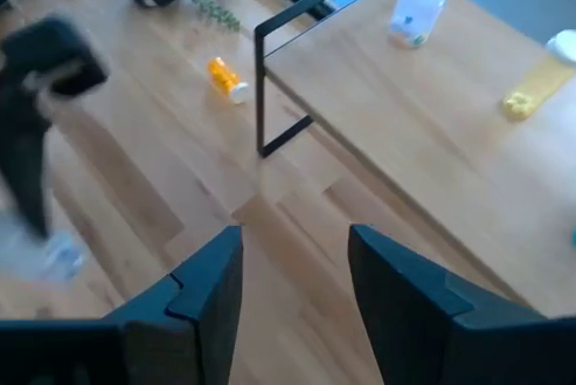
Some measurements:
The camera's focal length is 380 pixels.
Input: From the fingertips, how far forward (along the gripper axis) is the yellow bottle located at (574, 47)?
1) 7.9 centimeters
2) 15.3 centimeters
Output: 2
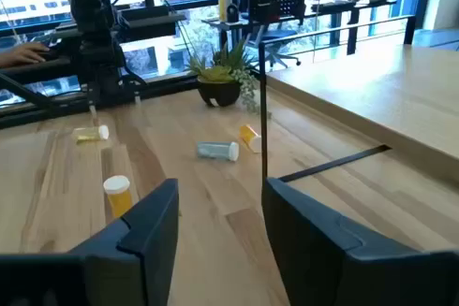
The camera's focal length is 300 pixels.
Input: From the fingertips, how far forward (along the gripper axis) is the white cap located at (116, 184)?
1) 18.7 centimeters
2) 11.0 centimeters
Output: 1
